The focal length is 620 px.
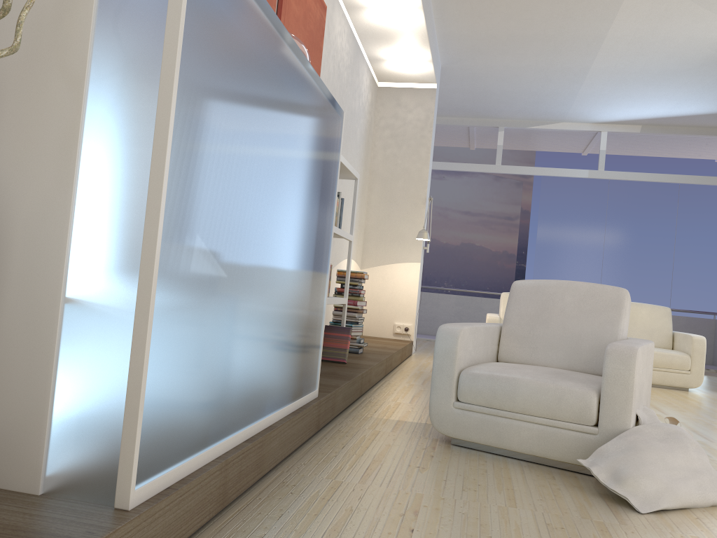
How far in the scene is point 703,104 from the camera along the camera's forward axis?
8223 millimetres

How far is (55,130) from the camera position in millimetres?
1452

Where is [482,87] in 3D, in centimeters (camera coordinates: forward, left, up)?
(841, -168, 245)

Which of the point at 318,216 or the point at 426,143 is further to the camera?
the point at 426,143

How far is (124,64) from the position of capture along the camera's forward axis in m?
1.43

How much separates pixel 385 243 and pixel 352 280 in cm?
222

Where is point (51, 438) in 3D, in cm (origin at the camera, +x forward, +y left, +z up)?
(142, 70, -39)

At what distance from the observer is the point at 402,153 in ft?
24.4

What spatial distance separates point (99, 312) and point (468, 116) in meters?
9.04

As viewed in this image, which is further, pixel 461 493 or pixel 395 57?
pixel 395 57

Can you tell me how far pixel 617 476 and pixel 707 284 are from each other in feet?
26.2

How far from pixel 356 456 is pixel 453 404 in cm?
60

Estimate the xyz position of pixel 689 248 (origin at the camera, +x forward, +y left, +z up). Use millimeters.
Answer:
(9214, -4909, 307)

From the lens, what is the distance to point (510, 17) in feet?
20.5

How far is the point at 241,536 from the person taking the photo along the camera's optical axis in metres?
1.69

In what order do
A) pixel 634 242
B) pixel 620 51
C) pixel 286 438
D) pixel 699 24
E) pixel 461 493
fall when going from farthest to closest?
pixel 634 242, pixel 620 51, pixel 699 24, pixel 286 438, pixel 461 493

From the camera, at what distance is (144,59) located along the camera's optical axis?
1426 mm

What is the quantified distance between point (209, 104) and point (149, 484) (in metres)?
0.94

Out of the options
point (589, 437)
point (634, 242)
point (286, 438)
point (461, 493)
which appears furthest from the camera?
point (634, 242)

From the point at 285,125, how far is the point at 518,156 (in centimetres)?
1585

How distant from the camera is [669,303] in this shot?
9.23 metres

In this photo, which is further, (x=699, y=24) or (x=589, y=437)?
(x=699, y=24)

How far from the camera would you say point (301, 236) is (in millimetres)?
2504
